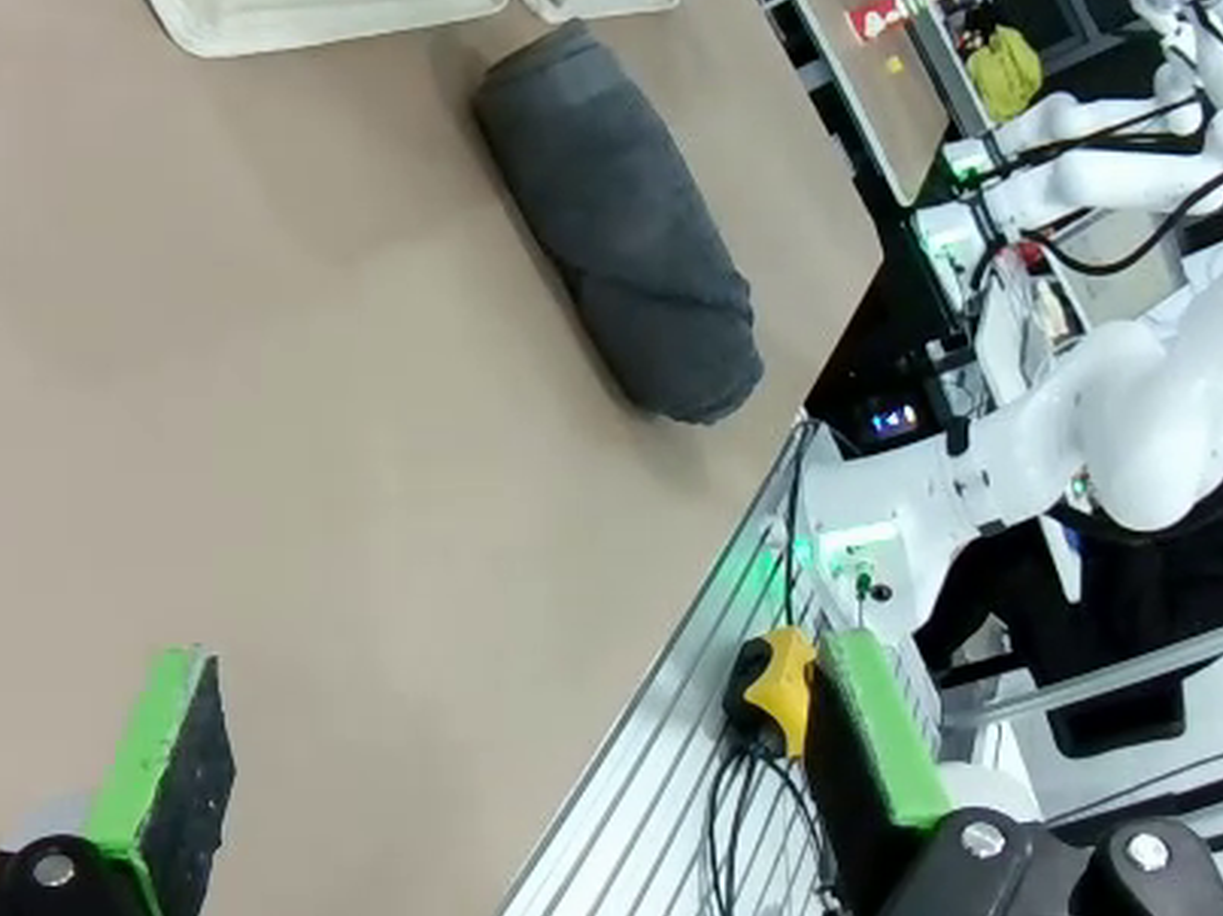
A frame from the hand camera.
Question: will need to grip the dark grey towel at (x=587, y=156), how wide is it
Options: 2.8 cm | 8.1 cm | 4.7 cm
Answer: 8.1 cm

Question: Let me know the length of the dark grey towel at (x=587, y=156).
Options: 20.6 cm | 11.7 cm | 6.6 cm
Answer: 20.6 cm

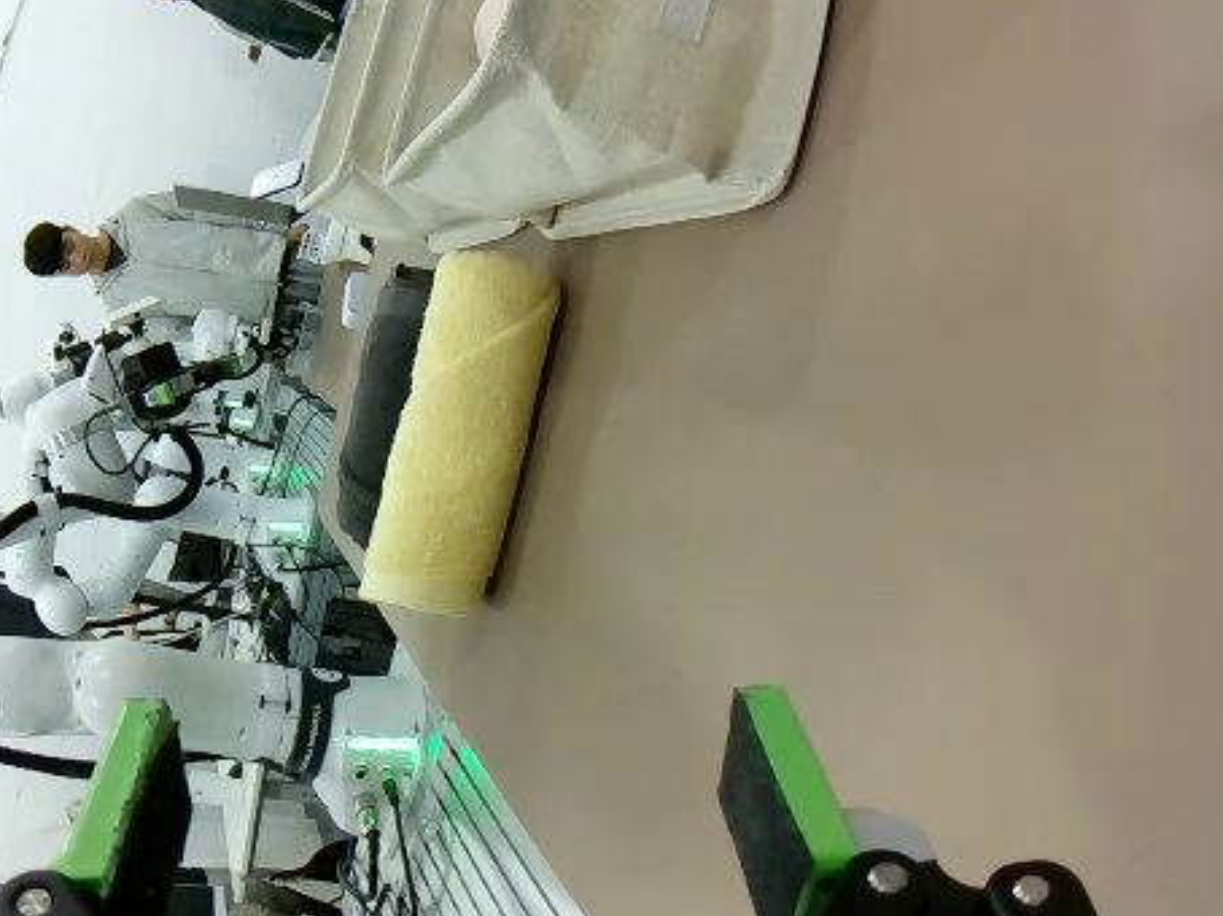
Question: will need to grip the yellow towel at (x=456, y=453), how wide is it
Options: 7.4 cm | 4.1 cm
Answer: 7.4 cm

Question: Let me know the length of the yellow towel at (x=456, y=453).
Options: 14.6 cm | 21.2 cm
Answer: 21.2 cm

